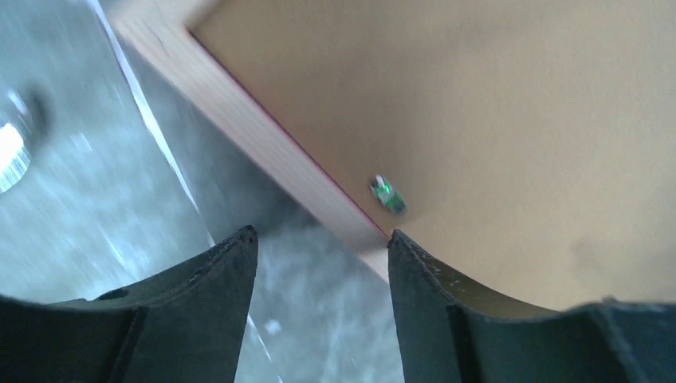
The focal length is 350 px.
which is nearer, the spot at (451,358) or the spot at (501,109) the spot at (451,358)
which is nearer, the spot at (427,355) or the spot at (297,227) the spot at (427,355)
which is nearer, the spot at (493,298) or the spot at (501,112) the spot at (493,298)
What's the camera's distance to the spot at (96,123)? 12.0 centimeters
